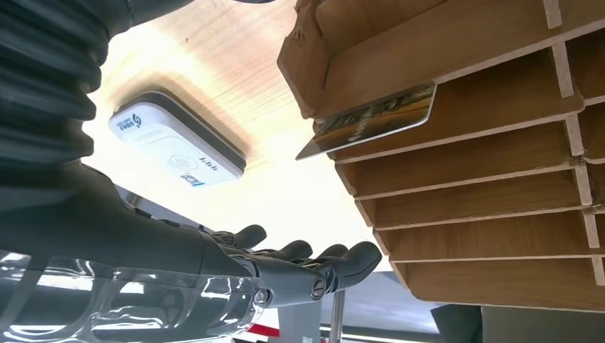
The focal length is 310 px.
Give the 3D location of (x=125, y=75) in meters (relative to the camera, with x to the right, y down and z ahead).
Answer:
(-0.159, -0.090, 0.274)

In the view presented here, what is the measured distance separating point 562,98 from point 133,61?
0.945 feet

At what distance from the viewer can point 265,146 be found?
1.099 ft

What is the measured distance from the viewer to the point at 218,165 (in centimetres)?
32.2

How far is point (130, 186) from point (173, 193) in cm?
6.4

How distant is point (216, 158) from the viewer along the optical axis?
31.7 cm

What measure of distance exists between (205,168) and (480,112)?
279mm

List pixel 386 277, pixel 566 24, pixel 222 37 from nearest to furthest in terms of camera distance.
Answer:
pixel 566 24 < pixel 222 37 < pixel 386 277

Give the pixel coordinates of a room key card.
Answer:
(370, 121)

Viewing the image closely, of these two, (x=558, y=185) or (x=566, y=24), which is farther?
(x=558, y=185)

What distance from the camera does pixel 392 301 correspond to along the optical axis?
14.581ft

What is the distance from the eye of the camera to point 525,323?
0.795ft

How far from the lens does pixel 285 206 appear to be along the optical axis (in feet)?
1.490

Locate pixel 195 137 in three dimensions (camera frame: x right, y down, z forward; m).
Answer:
(-0.103, -0.037, 0.297)

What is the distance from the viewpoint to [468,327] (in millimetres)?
705

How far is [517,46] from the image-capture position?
0.314 feet

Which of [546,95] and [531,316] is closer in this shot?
[546,95]

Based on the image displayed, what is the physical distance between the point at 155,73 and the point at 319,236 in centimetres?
36.7
